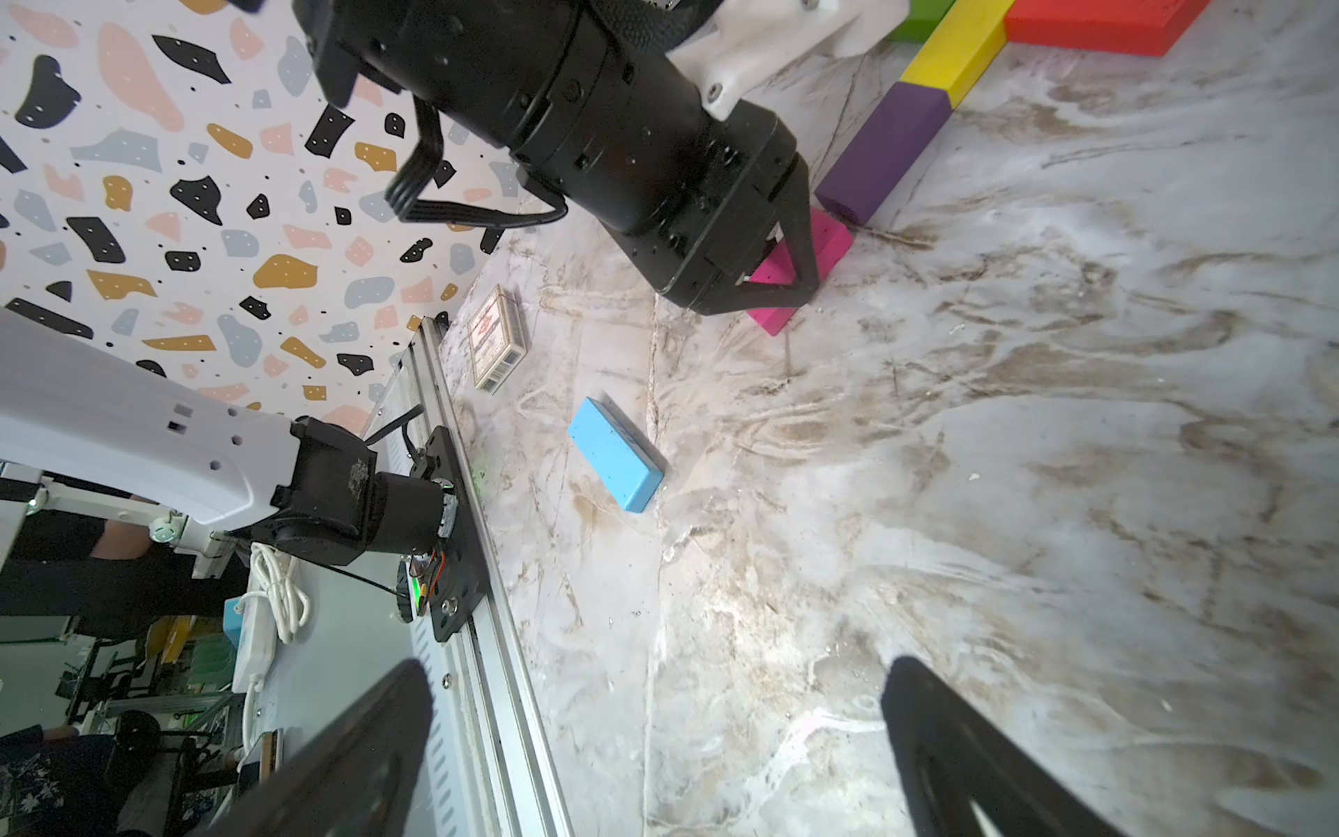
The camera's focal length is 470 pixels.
Seen from the camera, the yellow block located at (964, 44) lies at a depth of 215 millimeters.
The purple stem block located at (909, 117) measures 32 millimeters across.
Measured from the camera, the purple stem block located at (909, 117) is 224 millimeters away.
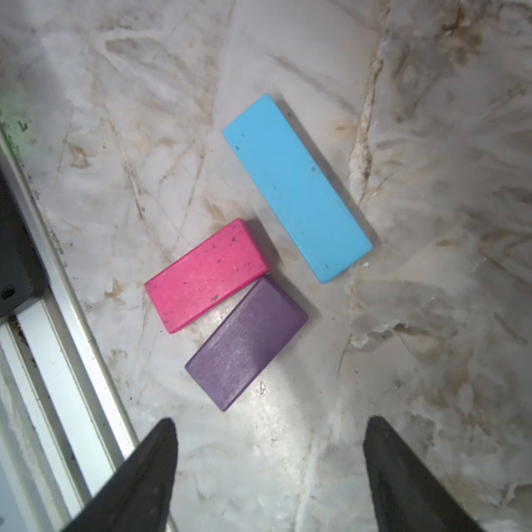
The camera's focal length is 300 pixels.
Seen from the camera, the red block located at (226, 262) lies at a depth of 146 millimeters.
The red block located at (226, 262) measures 28 millimeters across.
Measured from the camera, the purple stem block located at (265, 321) is 144 millimeters away.
